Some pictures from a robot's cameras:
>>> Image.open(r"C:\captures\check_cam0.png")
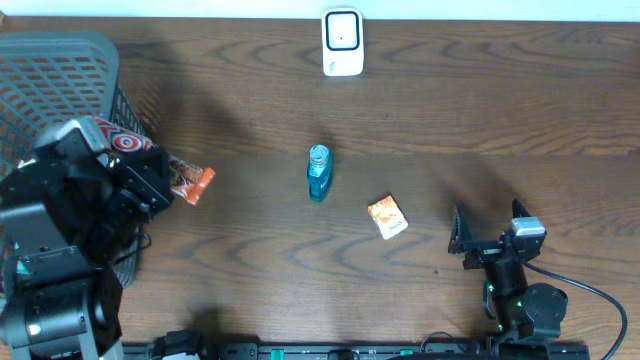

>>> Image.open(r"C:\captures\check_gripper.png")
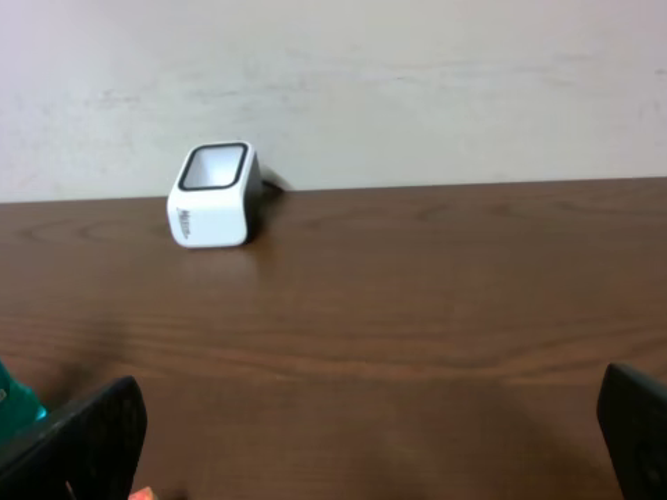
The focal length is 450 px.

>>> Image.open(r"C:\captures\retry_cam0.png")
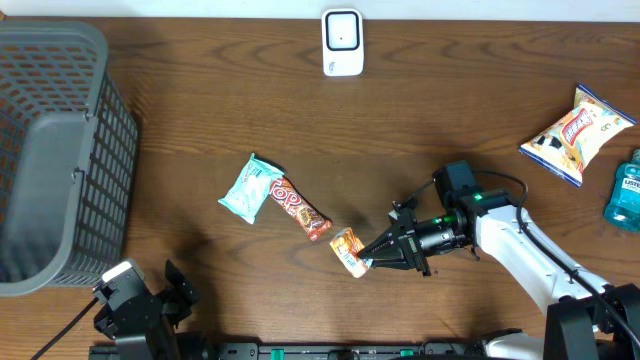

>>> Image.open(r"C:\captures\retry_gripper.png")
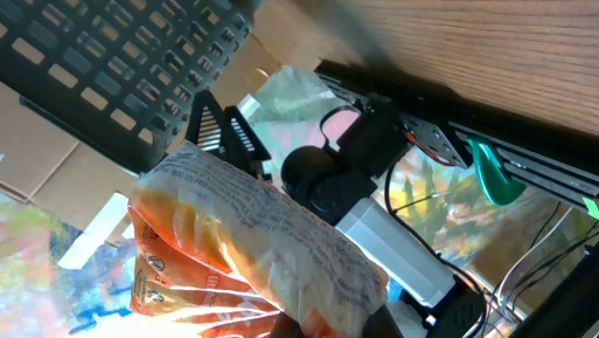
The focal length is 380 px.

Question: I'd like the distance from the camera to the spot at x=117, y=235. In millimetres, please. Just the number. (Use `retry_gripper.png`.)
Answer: 996

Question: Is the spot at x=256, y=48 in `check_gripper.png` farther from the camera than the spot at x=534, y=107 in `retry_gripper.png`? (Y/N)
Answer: Y

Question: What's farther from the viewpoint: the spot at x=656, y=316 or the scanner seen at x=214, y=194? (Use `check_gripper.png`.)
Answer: scanner seen at x=214, y=194

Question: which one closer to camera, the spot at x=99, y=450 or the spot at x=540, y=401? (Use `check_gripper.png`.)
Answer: spot at x=99, y=450

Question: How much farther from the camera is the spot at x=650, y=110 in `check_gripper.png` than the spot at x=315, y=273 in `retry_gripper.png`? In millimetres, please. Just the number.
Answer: 414

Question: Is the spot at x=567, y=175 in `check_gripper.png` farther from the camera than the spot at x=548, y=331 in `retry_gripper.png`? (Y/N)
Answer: Y

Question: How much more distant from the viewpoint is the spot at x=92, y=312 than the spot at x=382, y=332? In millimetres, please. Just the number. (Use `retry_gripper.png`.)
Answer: 970

